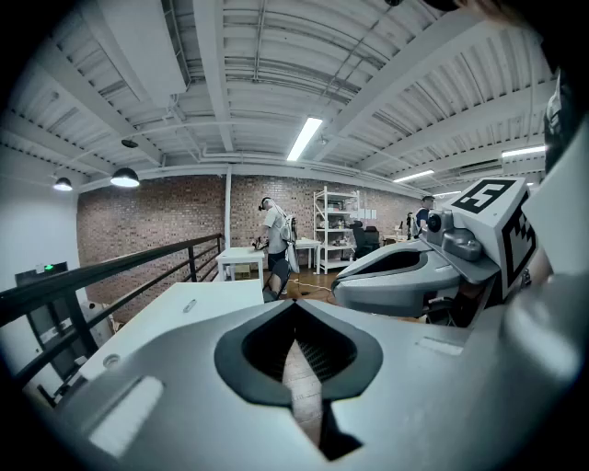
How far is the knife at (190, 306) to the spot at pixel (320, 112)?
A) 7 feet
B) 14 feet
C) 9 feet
C

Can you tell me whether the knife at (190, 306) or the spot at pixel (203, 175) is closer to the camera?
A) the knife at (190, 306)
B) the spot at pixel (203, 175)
A

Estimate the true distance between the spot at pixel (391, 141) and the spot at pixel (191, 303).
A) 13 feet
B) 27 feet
A

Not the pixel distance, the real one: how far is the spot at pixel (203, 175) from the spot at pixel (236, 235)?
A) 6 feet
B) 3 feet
A

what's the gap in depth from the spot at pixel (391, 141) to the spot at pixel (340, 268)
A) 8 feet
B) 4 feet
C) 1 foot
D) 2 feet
B

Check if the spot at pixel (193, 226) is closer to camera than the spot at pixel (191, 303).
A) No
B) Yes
A

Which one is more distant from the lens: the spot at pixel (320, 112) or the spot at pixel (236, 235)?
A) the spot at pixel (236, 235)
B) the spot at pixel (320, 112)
A

